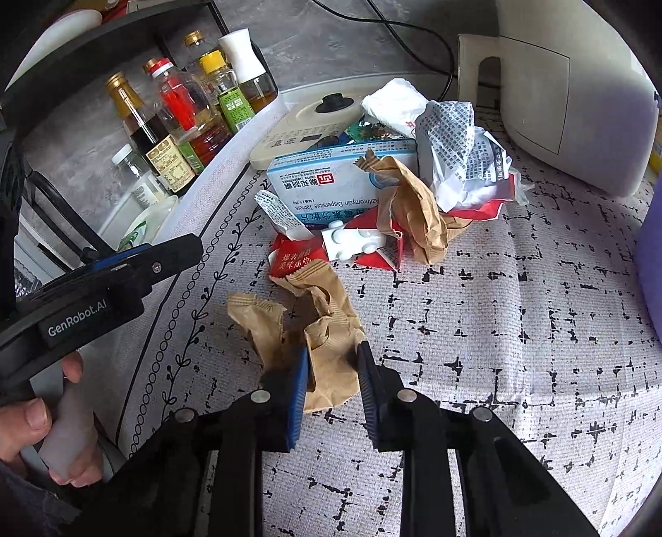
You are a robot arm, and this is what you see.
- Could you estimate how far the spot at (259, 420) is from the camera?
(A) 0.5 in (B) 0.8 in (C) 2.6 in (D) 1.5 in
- C
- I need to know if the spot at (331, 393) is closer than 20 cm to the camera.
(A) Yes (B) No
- A
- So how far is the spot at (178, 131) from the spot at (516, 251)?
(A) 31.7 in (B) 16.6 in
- B
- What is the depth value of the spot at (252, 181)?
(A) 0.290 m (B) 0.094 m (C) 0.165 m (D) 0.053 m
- A
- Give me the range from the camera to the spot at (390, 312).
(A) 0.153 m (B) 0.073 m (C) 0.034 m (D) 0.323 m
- A
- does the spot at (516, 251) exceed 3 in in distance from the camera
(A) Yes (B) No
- A
